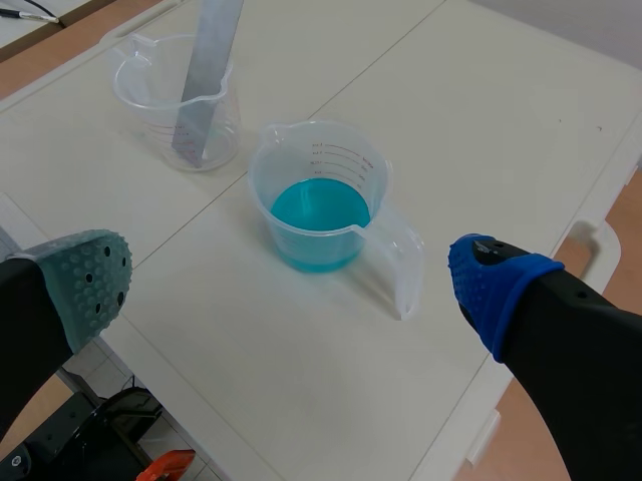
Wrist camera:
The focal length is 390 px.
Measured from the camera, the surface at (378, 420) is 26.7 centimeters away.
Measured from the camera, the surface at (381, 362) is 28.6 centimeters away.
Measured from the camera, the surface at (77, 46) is 79.6 centimeters away.
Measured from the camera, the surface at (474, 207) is 35.2 centimeters away.
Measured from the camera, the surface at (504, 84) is 42.7 centimeters away.
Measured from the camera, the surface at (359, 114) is 40.6 centimeters away.
